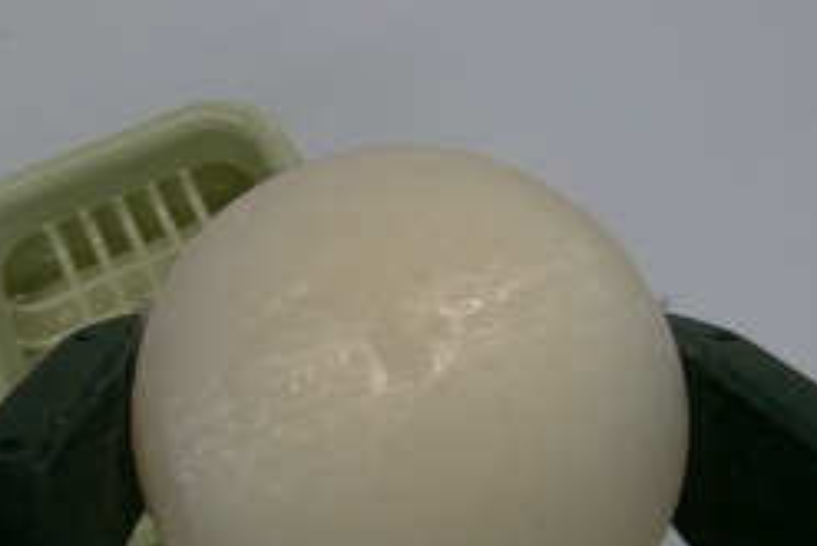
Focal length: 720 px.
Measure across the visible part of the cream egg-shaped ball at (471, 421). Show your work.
True size ~ 6.1 cm
Endpoints: (133, 421), (686, 421)
Size in the image = 686 - 133 = 553 px
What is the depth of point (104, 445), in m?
0.08
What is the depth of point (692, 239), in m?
0.19
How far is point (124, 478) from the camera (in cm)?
8.4
